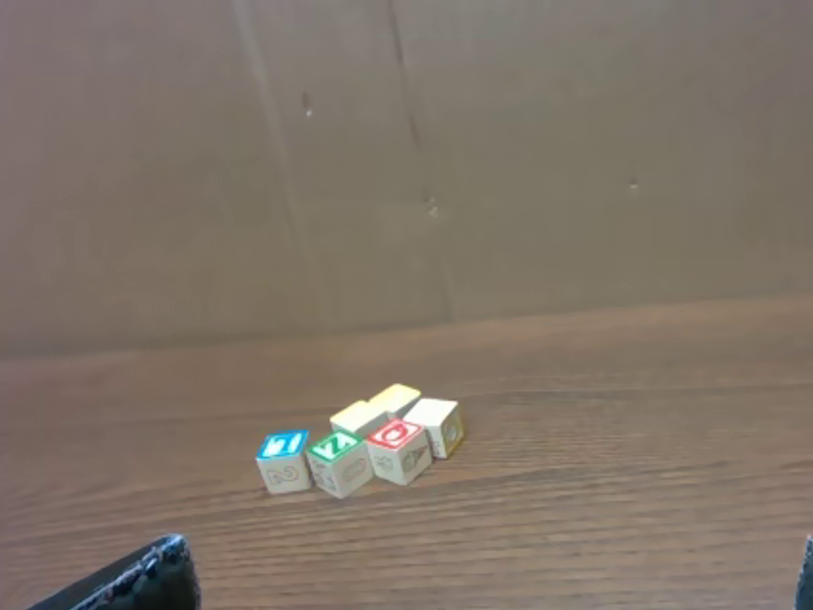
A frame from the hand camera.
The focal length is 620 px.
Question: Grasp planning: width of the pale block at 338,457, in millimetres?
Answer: 41 mm

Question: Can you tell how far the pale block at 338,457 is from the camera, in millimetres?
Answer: 406 mm

